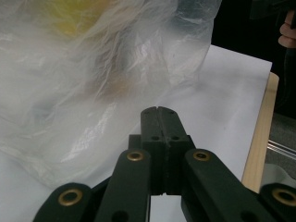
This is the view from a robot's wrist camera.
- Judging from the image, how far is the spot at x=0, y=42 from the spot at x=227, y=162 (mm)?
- 240 millimetres
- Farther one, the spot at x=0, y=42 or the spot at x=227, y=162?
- the spot at x=227, y=162
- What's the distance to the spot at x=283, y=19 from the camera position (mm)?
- 324 millimetres
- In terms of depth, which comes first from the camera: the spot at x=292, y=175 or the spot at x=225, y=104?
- the spot at x=225, y=104
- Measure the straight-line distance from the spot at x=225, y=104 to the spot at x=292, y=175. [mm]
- 1097 millimetres
